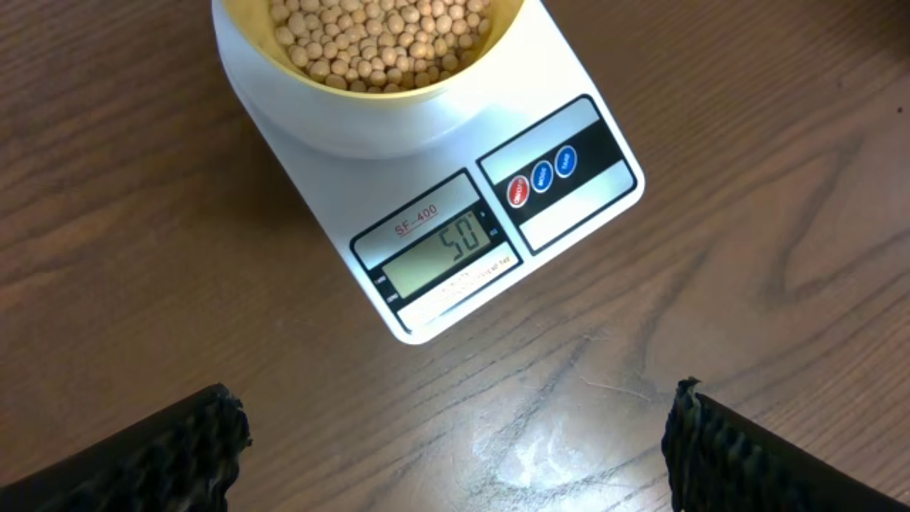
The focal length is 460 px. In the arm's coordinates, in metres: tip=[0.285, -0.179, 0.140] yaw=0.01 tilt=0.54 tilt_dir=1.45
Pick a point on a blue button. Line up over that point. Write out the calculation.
Blue button: pixel (566, 157)
Spot straight below the gripper: (434, 342)
Gap right in the picture ≈ 0.064 m
Gap up in the picture ≈ 0.093 m
Picture right, in the arm's axes = (cos(yaw), sin(yaw)) = (cos(0.01), sin(0.01)) = (1.000, 0.010)
Picture up, in the arm's axes = (-sin(yaw), cos(yaw)) = (-0.010, 1.000)
Move = gap right × picture right + gap up × picture up = 0.064 × (1.000, 0.010) + 0.093 × (-0.010, 1.000) = (0.063, 0.094) m
New position = tip + move = (0.285, -0.179) + (0.063, 0.094) = (0.348, -0.085) m
Length of the move = √(0.063² + 0.094²) = 0.113 m
Lined up to begin with (within 0.02 m)? 0.113 ≥ 0.02, so no
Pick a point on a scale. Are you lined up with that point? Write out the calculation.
Scale: pixel (447, 218)
Spot straight below the gripper: (434, 342)
Gap right in the picture ≈ 0.005 m
Gap up in the picture ≈ 0.062 m
Picture right, in the arm's axes = (cos(yaw), sin(yaw)) = (cos(0.01), sin(0.01)) = (1.000, 0.010)
Picture up, in the arm's axes = (-sin(yaw), cos(yaw)) = (-0.010, 1.000)
Move = gap right × picture right + gap up × picture up = 0.005 × (1.000, 0.010) + 0.062 × (-0.010, 1.000) = (0.004, 0.062) m
New position = tip + move = (0.285, -0.179) + (0.004, 0.062) = (0.289, -0.117) m
Length of the move = √(0.004² + 0.062²) = 0.062 m
Lined up (within 0.02 m)? 0.062 ≥ 0.02, so no
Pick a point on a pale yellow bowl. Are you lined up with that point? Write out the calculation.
Pale yellow bowl: pixel (250, 22)
Spot straight below the gripper: (434, 342)
Gap right in the picture ≈ -0.070 m
Gap up in the picture ≈ 0.123 m
Picture right, in the arm's axes = (cos(yaw), sin(yaw)) = (cos(0.01), sin(0.01)) = (1.000, 0.010)
Picture up, in the arm's axes = (-sin(yaw), cos(yaw)) = (-0.010, 1.000)
Move = gap right × picture right + gap up × picture up = -0.070 × (1.000, 0.010) + 0.123 × (-0.010, 1.000) = (-0.071, 0.122) m
New position = tip + move = (0.285, -0.179) + (-0.071, 0.122) = (0.214, -0.057) m
Length of the move = √((-0.071)² + 0.122²) = 0.141 m
Lined up (within 0.02 m)? 0.141 ≥ 0.02, so no
